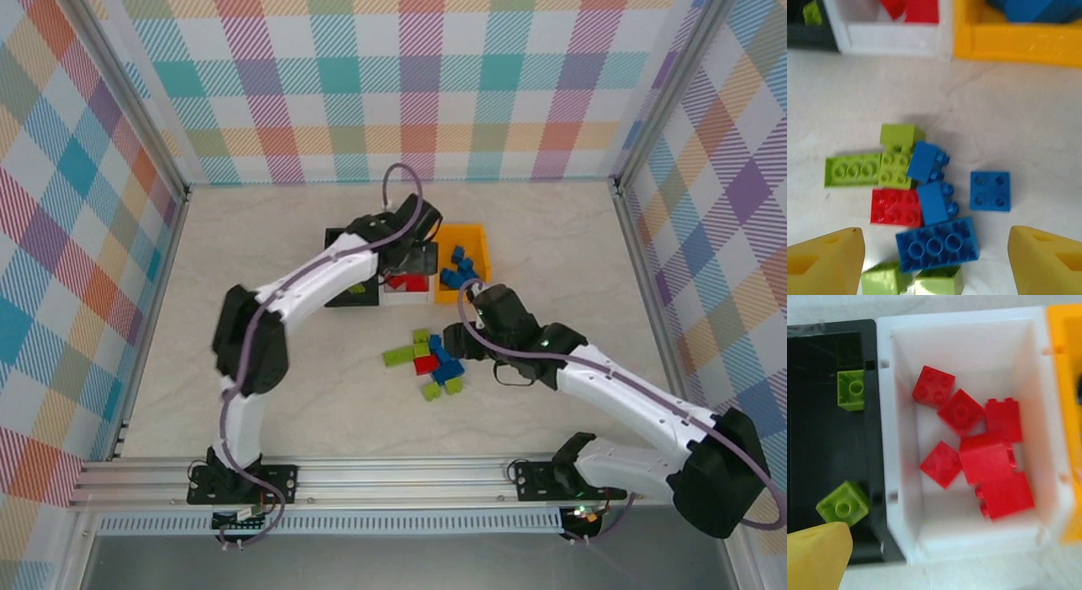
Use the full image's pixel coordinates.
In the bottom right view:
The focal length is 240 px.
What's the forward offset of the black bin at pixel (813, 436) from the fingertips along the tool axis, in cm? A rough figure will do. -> 14
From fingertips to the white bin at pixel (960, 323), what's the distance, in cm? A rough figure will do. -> 14
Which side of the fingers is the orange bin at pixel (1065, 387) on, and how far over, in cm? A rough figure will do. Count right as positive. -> +6
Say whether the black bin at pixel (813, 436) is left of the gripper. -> Yes
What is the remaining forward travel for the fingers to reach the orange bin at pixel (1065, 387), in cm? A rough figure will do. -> 10
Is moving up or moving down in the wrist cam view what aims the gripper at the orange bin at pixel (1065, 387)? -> up
